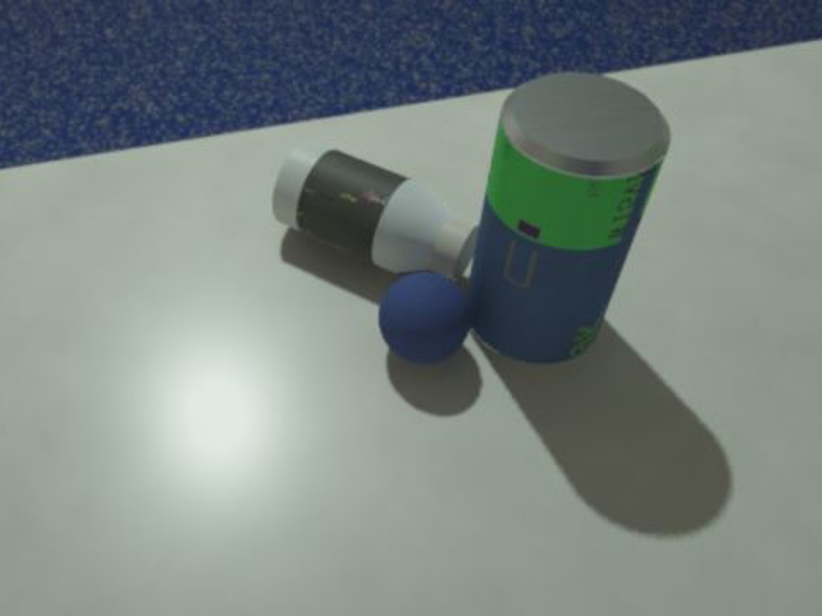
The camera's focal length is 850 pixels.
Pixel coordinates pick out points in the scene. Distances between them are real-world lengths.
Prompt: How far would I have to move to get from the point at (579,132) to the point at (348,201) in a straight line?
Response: 12.9 centimetres.

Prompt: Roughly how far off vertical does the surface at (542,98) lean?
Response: 90°.

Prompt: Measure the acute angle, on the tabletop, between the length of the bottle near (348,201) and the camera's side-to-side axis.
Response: 28°.

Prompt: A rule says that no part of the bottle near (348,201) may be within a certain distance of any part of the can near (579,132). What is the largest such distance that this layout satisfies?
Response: 0.5 centimetres.

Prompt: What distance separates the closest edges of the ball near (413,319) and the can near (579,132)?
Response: 0.5 centimetres.

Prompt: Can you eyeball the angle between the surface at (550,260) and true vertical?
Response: 0°.

